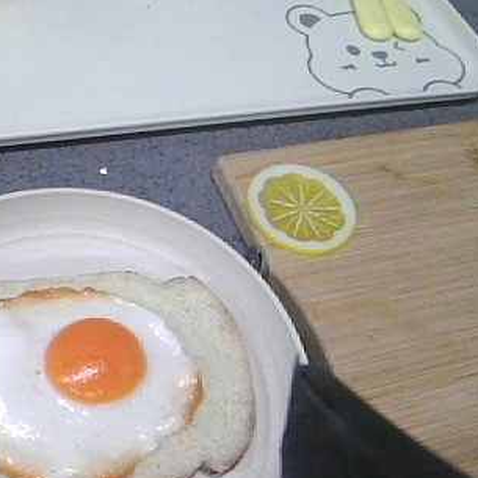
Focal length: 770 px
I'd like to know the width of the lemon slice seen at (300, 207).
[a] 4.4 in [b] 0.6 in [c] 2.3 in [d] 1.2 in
c
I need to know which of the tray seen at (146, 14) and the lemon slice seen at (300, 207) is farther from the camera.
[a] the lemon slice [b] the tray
b
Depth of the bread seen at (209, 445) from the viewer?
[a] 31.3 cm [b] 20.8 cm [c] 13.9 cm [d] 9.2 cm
a
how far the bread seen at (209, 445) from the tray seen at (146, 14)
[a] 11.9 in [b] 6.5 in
a
